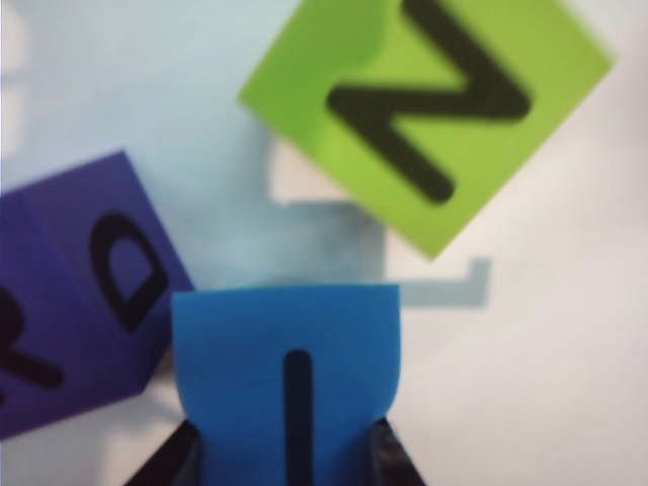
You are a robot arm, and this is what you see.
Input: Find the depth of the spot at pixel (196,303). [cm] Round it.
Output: Approx. 10 cm.
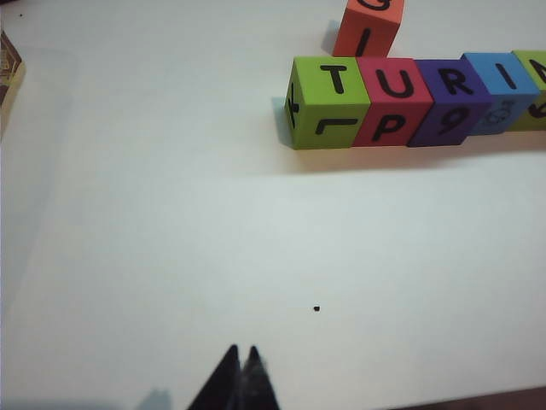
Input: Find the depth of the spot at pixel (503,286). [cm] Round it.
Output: Approx. 28 cm.
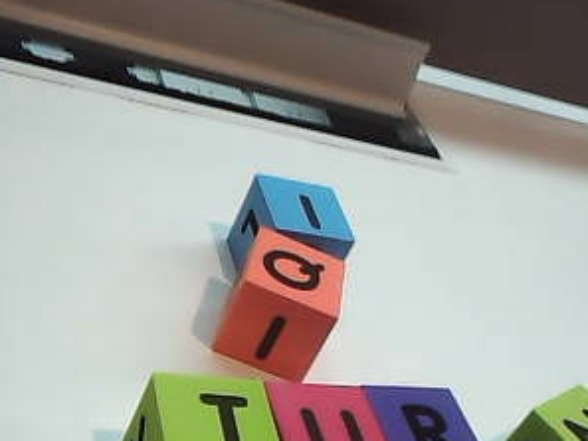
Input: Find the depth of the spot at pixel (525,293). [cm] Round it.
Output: Approx. 63 cm.
